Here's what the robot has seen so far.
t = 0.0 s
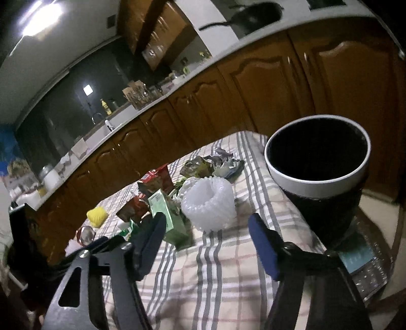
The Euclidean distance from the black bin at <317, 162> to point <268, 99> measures 46 centimeters.
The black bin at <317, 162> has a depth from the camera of 30 centimeters.
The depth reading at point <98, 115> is 153 centimeters.
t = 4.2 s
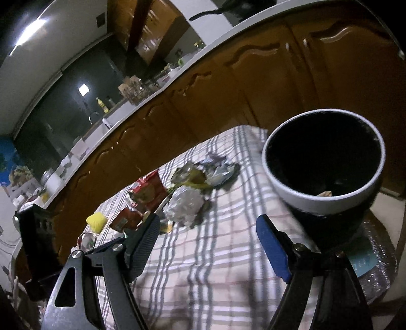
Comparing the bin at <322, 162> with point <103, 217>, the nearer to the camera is the bin at <322, 162>.
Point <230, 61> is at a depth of 58 centimeters.
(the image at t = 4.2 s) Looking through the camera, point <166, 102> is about 142 centimeters away.
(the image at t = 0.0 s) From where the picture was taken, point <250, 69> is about 57 centimeters away.
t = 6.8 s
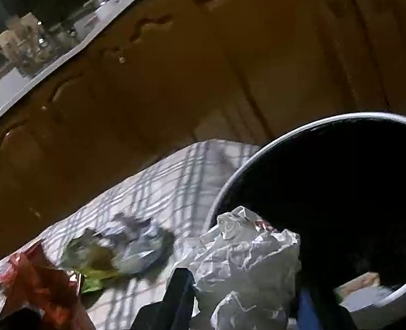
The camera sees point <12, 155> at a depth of 137 centimeters.
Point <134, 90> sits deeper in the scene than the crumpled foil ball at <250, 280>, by 126 centimeters.
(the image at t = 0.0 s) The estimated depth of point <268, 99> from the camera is 62 centimeters.
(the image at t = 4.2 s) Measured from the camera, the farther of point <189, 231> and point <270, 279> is point <189, 231>.
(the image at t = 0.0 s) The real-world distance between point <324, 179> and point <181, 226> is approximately 34 centimeters.
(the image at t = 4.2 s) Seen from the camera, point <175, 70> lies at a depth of 137 centimeters.
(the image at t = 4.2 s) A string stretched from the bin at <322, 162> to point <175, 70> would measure 166 centimeters.
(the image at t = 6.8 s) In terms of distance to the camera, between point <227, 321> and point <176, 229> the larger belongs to point <176, 229>.
